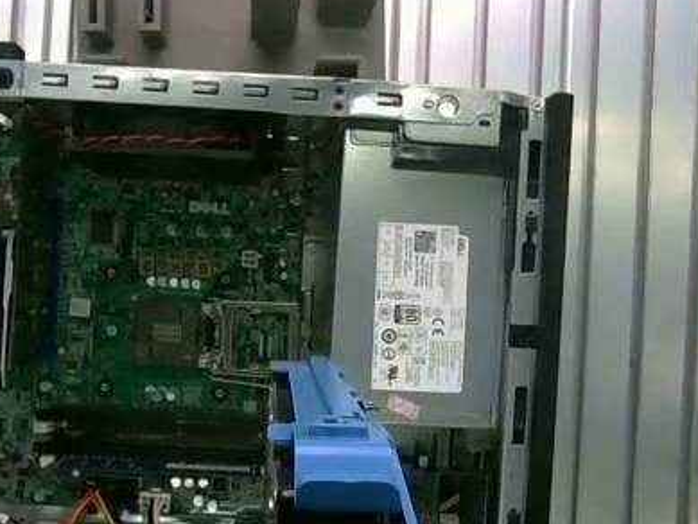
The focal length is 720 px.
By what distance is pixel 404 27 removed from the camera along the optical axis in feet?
1.651

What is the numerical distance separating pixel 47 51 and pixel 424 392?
345 mm

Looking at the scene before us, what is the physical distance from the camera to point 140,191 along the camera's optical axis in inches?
18.05

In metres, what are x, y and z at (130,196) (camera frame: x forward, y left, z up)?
(0.458, 0.144, 0.043)

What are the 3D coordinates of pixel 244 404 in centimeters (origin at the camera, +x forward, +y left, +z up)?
(46.4, 6.9, -9.4)

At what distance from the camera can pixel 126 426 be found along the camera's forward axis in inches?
17.63

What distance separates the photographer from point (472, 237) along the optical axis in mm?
338

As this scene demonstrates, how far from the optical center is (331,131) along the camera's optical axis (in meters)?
0.353

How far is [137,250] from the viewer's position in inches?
17.98

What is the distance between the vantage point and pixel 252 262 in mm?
457

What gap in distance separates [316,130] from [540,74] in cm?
23.2

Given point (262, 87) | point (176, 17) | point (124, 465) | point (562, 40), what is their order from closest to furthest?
point (262, 87) → point (124, 465) → point (176, 17) → point (562, 40)

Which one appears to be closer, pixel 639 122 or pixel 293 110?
pixel 293 110

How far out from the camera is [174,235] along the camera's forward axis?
1.507 ft

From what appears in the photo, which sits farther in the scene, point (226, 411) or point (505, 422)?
point (226, 411)

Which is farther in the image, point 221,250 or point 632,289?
point 632,289

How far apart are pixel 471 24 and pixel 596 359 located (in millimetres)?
251

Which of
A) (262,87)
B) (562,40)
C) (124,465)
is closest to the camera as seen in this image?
(262,87)

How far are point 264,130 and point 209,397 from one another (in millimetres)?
197

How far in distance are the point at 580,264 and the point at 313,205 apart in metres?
0.193

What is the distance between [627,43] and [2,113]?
1.380 ft

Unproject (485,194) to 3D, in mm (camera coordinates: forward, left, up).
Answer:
(340, -63, 31)

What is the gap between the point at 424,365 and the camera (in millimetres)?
334
